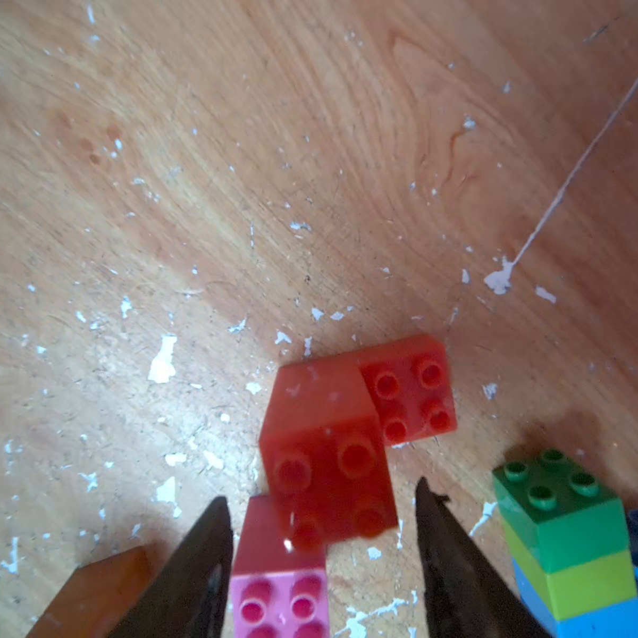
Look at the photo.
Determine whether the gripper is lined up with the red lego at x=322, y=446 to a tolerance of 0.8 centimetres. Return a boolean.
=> False
